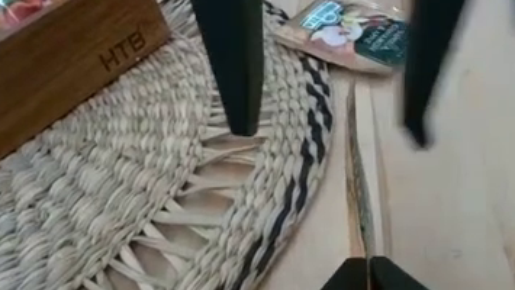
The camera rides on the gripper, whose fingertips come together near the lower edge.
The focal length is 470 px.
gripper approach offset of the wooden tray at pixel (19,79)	15 cm.
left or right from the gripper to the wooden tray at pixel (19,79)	Left.
